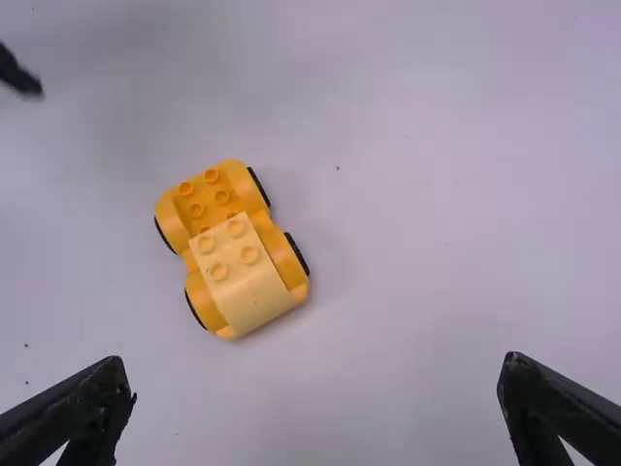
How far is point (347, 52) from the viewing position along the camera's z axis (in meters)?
0.27

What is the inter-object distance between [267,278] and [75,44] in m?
0.27

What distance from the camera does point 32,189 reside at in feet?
0.83

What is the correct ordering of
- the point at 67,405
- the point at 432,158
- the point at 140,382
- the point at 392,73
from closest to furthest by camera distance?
the point at 67,405 < the point at 140,382 < the point at 432,158 < the point at 392,73

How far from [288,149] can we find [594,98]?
0.20m

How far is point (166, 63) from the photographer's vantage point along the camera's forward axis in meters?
0.28

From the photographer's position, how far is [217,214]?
0.21 m

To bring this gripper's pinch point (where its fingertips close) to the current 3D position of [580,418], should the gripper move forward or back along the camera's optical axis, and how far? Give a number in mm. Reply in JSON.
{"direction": "back", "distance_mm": 28}

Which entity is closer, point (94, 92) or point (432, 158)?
point (432, 158)

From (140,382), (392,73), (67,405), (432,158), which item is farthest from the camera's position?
(392,73)

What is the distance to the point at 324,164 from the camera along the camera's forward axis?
238 mm

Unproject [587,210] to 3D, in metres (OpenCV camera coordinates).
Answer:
(0.154, -0.015, 0.211)

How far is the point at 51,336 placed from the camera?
0.21 meters

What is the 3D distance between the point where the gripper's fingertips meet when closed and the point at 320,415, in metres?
0.10

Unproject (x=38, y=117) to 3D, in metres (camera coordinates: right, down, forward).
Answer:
(-0.200, -0.088, 0.276)

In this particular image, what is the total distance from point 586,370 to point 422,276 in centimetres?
8.7

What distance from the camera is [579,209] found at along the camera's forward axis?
211 millimetres

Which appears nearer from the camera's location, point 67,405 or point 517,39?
point 67,405

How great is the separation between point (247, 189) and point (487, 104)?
164 mm

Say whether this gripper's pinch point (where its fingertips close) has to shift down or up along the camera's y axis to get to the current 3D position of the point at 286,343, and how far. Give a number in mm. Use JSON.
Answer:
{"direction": "down", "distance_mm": 20}

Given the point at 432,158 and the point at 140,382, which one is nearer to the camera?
the point at 140,382

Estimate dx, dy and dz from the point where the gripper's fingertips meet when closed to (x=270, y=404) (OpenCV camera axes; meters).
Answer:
(-0.021, 0.048, 0.093)

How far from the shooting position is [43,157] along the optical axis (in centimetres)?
26.1

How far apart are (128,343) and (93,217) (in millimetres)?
86

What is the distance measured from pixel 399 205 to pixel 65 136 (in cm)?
23.6

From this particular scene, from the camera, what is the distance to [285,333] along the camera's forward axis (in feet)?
0.66

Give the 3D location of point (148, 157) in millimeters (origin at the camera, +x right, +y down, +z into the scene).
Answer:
(-109, -53, 253)
